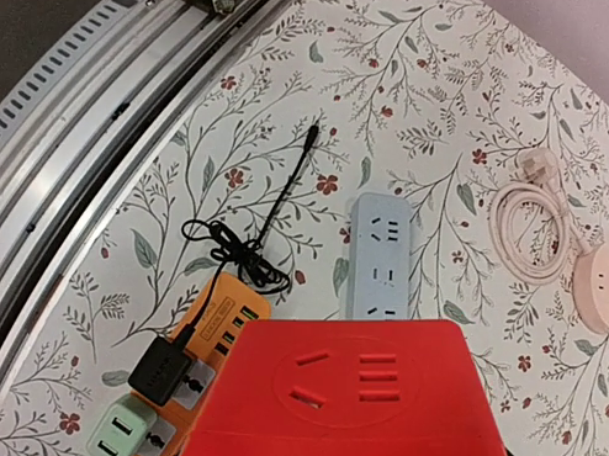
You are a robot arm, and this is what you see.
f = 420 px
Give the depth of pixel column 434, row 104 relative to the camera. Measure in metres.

0.397 metres.

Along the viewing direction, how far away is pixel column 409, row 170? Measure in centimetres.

37.1 centimetres.

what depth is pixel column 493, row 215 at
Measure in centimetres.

37.1 centimetres.

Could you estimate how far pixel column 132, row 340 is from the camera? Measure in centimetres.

29.2 centimetres.

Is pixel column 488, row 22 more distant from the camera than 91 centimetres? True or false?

False.

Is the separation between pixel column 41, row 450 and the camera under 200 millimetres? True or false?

False.

